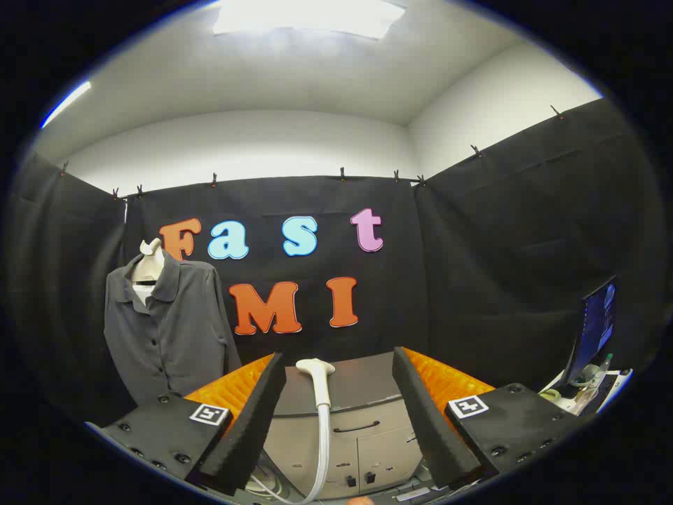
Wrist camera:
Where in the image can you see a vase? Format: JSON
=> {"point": null}
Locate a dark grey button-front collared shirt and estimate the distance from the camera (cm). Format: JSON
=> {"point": [169, 330], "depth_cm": 42.9}
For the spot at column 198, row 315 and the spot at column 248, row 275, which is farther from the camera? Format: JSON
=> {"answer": "spot at column 248, row 275"}
